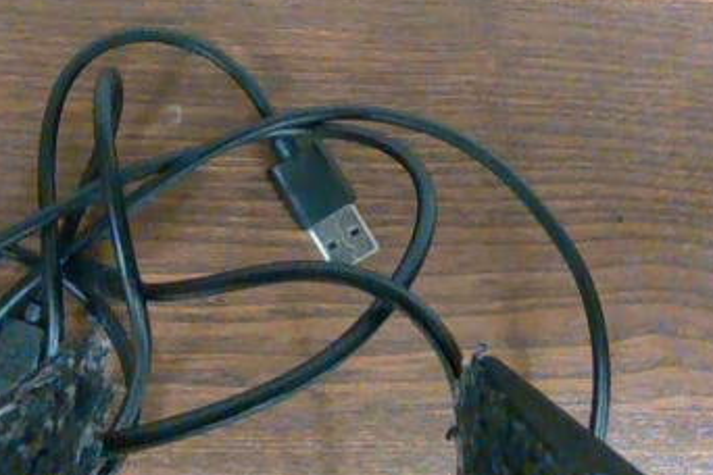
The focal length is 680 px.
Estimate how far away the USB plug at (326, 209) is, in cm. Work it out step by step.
Real size ~ 3.1 cm
Endpoints: (292, 154), (359, 261)
Size in the image = sqrt((359 - 292)**2 + (261 - 154)**2) = 126 px
Distance = focal length * real size / size in the image = 680 * 3.1 / 126 = 16.7 cm
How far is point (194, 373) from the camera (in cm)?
15.7
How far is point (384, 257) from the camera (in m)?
0.17
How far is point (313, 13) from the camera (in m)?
0.18
